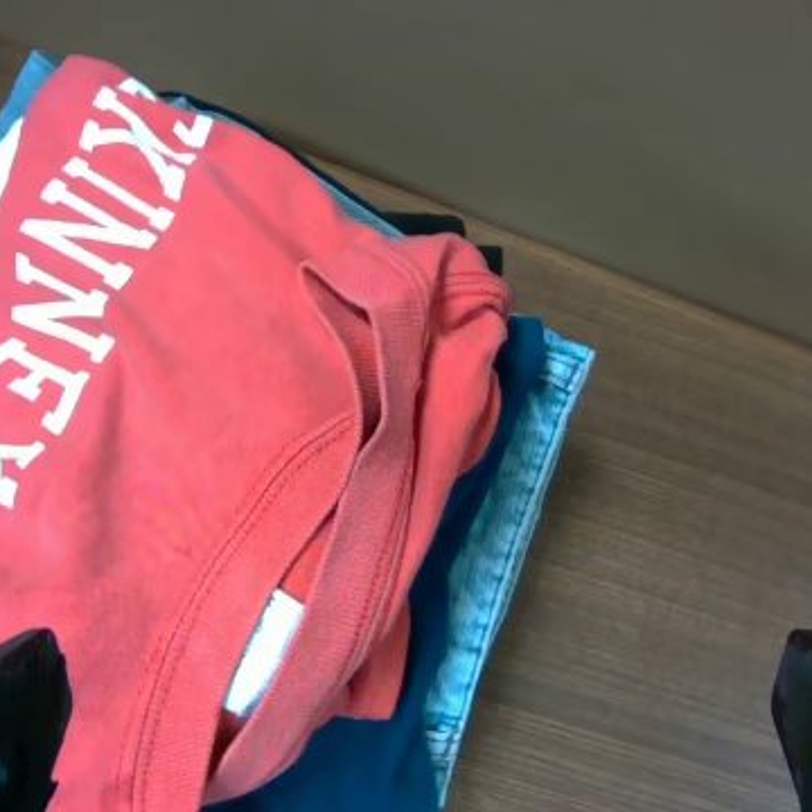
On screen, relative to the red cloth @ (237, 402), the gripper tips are lower.
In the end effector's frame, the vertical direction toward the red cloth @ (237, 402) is down.
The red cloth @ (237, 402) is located 0.137 meters from the end effector's fingertips.
